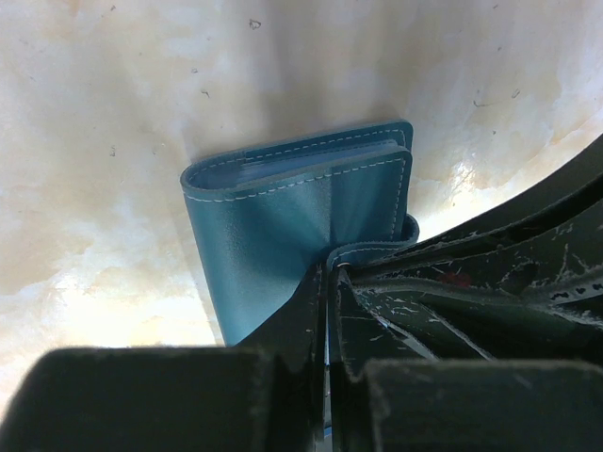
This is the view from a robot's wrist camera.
Pixel x=66, y=343 is how far from the camera? I need it in inches. Roughly is fine.
Answer: Approximately 6in.
Guess how far pixel x=308, y=290 is from the lens. I need it in inches. Roughly is fine.
Answer: It's roughly 5in from the lens.
Which has the lower depth value, pixel x=88, y=70 or pixel x=415, y=62?
Answer: pixel x=88, y=70
What's the distance from my viewpoint to pixel x=515, y=254? I need it in inches. Roughly is fine.
Answer: I'd estimate 4in.
Pixel x=115, y=363 is less than 3in from camera, true?
Answer: Yes
distance from pixel x=515, y=254 to pixel x=66, y=343? I need it in inches. Roughly is fine.
Answer: roughly 6in
